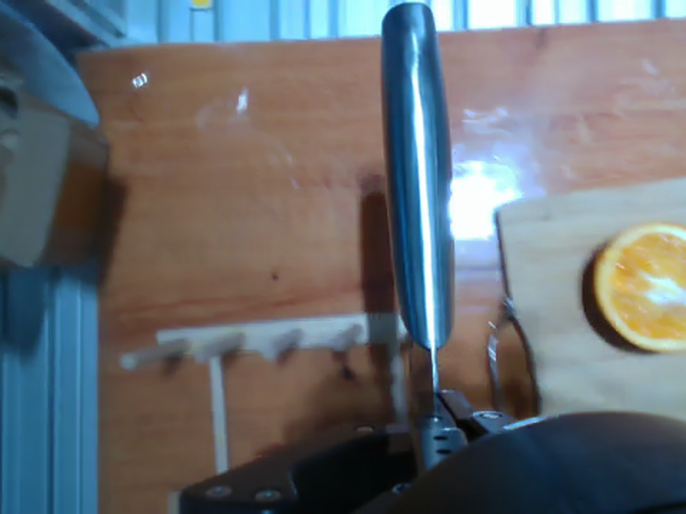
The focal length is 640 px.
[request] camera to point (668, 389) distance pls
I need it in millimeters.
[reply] 432
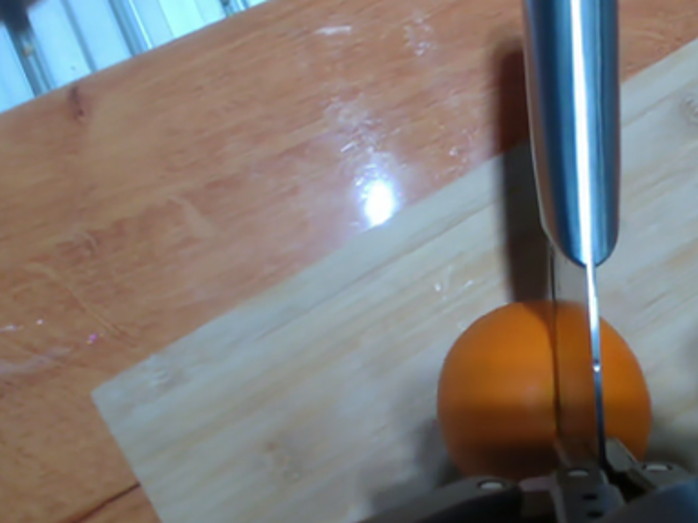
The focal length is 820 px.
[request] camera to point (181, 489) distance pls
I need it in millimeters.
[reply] 341
